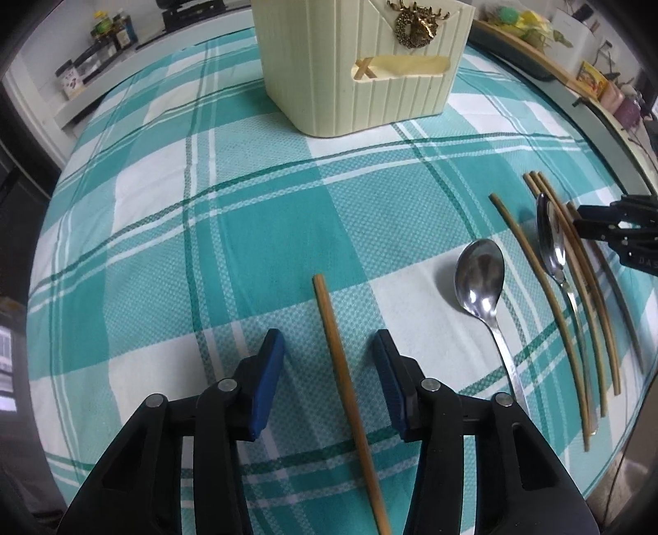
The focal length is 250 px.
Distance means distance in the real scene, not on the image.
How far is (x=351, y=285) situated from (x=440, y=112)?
195 millimetres

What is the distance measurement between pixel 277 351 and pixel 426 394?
0.213ft

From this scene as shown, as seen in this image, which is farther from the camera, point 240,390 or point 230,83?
point 230,83

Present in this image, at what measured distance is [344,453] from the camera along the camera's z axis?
0.10 metres

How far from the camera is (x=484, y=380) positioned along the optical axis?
0.357 ft

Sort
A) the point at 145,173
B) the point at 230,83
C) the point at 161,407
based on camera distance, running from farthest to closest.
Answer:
the point at 230,83 → the point at 145,173 → the point at 161,407

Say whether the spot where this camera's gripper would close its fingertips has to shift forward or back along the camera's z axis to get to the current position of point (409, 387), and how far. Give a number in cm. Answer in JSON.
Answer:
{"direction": "back", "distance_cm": 5.5}

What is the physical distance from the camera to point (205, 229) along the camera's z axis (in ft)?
0.47

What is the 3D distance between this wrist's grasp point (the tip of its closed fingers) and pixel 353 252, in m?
0.05

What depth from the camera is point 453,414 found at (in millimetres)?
61

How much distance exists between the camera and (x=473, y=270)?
109 millimetres

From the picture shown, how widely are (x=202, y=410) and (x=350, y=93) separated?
18.8 centimetres

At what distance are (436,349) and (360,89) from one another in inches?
6.67

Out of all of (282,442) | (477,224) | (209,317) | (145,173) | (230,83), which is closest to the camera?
(282,442)

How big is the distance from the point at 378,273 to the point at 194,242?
111mm

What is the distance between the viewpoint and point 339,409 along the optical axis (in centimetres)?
10.8

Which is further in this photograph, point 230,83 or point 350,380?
point 230,83

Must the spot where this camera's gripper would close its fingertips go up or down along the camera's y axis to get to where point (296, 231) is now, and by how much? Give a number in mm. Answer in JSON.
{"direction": "up", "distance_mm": 58}

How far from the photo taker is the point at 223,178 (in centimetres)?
16.0

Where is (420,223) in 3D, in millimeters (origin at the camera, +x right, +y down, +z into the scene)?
(57, -29, 144)

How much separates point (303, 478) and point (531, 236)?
213mm

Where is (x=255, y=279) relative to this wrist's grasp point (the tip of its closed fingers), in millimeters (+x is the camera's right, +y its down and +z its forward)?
(-38, -31, 2)

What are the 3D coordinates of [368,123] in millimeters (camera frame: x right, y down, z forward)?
(32, -116, 173)

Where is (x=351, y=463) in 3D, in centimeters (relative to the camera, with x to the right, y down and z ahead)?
(1.2, 9.2, 9.7)

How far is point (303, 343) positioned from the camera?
0.12 metres

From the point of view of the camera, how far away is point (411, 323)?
0.12 meters

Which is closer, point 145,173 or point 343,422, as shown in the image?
point 343,422
